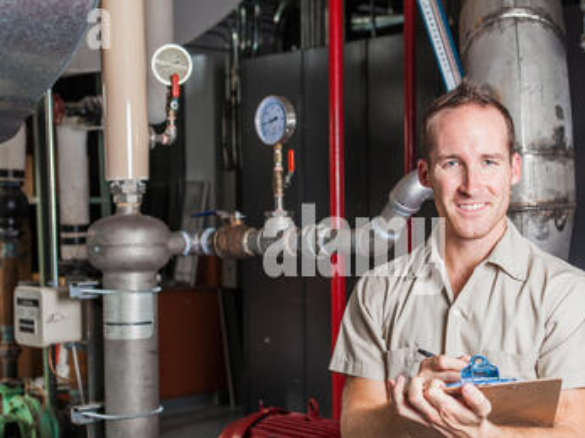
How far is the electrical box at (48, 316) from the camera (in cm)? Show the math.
Edge pixels: (13, 315), (82, 315)
Physical size ~ 28.5 cm
Apparent size = 82 - 13 = 69 px
Focal length ~ 800 px
Distance = focal length * physical size / apparent size = 800 * 28.5 / 69 = 330.4 cm
